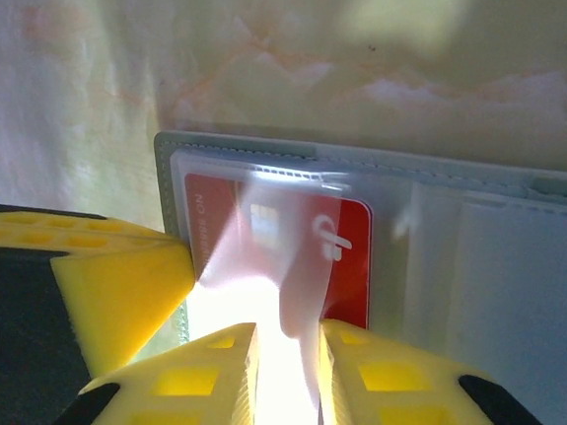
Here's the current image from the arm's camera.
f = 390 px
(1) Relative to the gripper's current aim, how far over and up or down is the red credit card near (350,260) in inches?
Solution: Move the gripper 0.5 in right and 0.9 in up.
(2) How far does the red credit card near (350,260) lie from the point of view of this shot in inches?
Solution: 3.4 in.
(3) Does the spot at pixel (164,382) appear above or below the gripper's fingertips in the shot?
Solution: In the shot, the spot at pixel (164,382) is below the gripper's fingertips.
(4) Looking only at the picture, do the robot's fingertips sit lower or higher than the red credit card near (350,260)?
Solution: In the picture, the robot's fingertips appear lower than the red credit card near (350,260).
